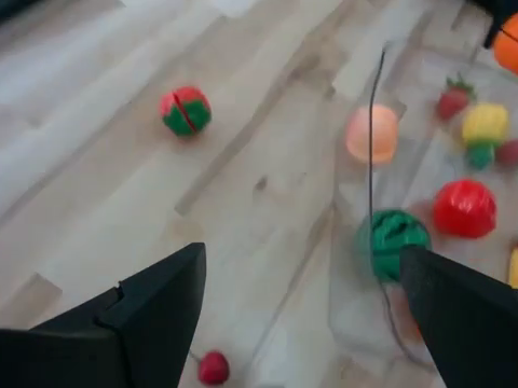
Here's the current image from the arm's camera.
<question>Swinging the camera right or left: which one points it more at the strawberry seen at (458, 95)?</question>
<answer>right</answer>
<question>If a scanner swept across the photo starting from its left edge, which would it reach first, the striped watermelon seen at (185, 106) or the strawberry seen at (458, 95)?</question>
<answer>the striped watermelon</answer>
